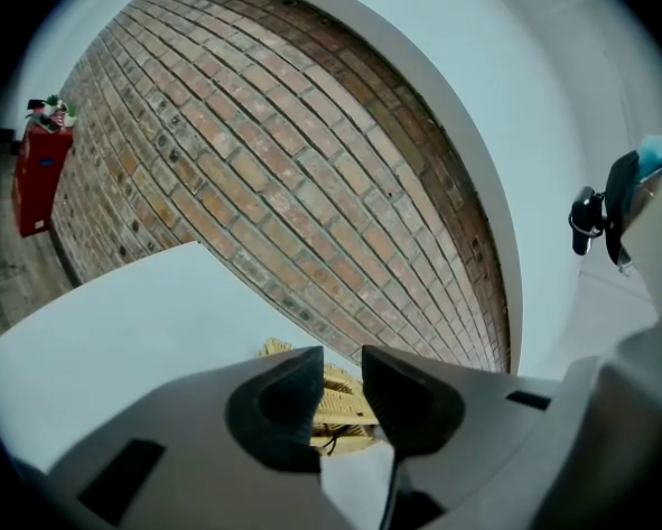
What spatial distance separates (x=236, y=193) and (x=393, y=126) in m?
0.432

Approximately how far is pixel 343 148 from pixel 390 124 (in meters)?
0.151

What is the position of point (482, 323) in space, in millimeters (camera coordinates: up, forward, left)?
(-289, 632, -739)

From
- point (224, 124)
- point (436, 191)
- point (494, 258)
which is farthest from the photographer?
point (494, 258)

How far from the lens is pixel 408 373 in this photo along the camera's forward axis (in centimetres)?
5.9

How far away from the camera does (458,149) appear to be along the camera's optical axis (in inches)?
13.39

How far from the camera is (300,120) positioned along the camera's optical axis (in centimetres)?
33.0

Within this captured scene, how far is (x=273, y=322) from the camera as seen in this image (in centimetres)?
40.8

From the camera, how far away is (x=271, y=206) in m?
0.380

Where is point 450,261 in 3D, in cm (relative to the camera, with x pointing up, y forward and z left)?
(1.1, 49.5, -40.3)

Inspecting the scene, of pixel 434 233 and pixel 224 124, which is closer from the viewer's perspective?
pixel 224 124

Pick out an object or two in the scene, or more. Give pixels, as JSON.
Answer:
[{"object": "box", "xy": [338, 405]}]

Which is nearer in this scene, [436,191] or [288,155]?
[288,155]

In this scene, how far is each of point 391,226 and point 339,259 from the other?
16.5cm

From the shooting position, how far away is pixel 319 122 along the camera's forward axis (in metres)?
0.337

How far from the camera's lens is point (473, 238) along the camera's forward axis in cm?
48.3

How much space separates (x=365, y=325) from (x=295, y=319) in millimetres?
219

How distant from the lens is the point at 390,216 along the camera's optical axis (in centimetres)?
42.6
